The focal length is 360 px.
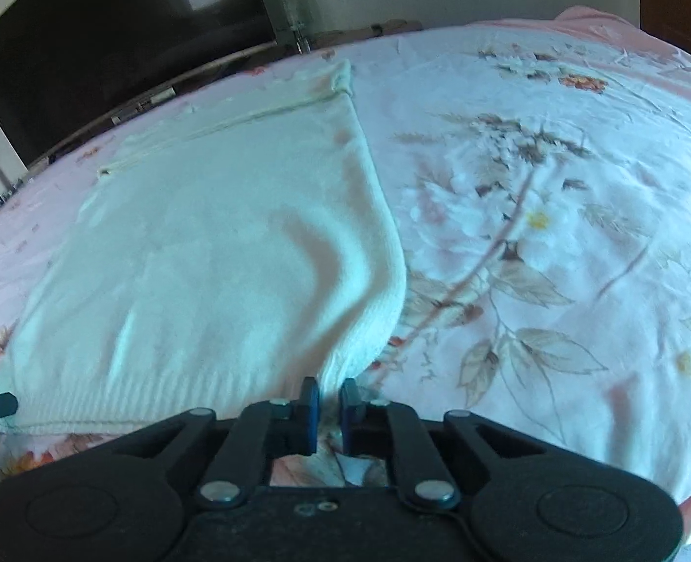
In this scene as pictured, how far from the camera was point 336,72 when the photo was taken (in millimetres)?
477

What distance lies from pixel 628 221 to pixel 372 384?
0.208 meters

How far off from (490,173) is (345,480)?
0.755 ft

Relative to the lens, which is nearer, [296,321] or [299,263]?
[296,321]

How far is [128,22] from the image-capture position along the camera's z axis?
817mm

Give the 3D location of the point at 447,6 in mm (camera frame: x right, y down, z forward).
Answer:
(414, -1093, 1100)

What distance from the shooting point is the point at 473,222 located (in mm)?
220

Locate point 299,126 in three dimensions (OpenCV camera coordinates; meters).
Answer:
(-0.049, -0.167, 0.366)

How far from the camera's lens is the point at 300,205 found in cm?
26.3

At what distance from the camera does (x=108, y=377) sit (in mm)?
188

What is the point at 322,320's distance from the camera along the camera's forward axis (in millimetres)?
184

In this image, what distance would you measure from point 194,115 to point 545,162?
1.691 ft

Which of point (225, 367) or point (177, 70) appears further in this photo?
point (177, 70)

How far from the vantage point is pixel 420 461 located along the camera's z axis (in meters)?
0.066

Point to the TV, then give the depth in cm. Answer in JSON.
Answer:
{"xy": [108, 42], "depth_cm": 84.5}

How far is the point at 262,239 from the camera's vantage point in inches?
9.59

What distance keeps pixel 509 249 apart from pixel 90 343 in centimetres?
28.7

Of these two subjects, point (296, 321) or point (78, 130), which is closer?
point (296, 321)
